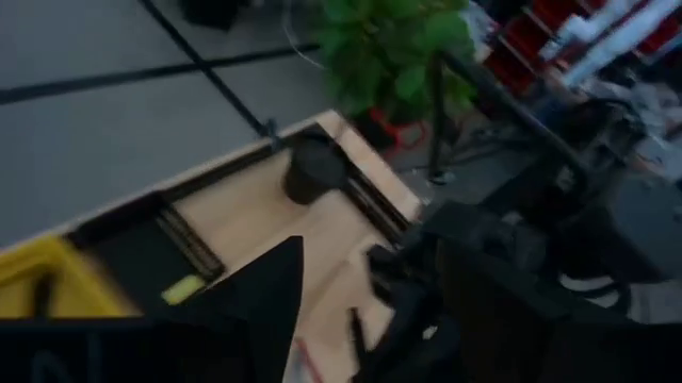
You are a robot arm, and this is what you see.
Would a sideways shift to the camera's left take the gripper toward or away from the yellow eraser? toward
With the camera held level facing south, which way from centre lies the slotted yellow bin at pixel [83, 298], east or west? east
